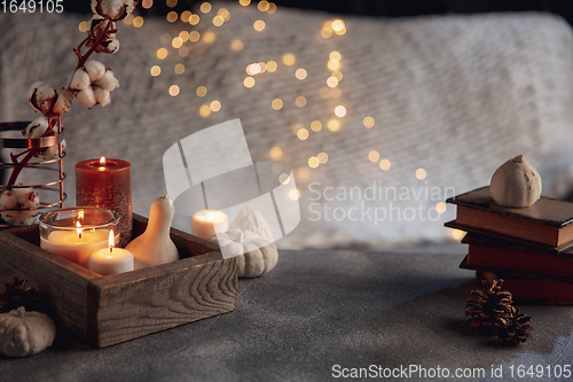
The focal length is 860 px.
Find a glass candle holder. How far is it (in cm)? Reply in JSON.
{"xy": [78, 232], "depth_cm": 94.2}
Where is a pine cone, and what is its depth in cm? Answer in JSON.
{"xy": [488, 306], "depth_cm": 95.5}
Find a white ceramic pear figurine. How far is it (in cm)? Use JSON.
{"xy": [156, 236], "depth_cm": 96.3}
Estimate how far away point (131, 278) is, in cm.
88.3
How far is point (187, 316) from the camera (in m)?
0.942
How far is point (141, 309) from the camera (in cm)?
89.7
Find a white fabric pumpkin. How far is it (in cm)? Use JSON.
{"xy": [249, 251], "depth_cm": 108.1}
